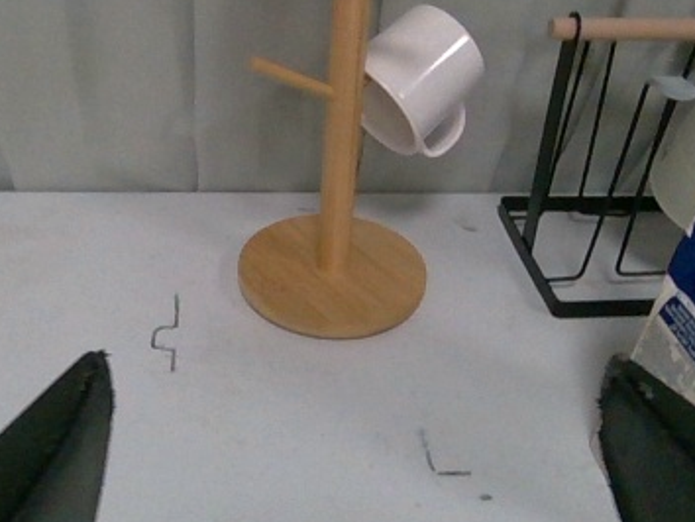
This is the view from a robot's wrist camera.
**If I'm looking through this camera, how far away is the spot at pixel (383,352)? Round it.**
Approximately 49 cm

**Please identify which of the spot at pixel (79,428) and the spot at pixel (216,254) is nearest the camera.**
The spot at pixel (79,428)

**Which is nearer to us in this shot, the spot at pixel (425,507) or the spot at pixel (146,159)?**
The spot at pixel (425,507)

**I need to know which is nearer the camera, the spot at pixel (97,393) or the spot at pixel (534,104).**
The spot at pixel (97,393)

